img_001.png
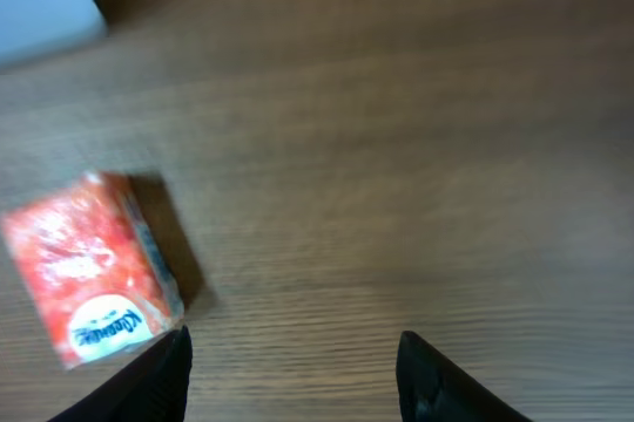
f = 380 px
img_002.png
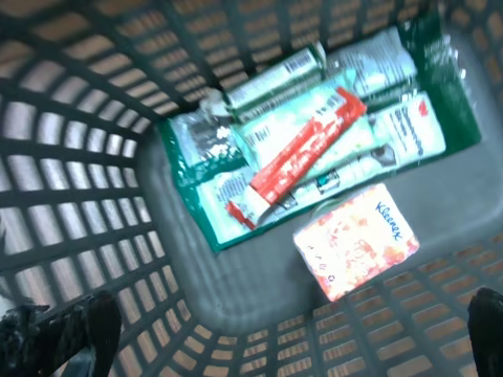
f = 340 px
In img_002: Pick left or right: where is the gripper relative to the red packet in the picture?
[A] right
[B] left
B

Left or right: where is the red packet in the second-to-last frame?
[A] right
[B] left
B

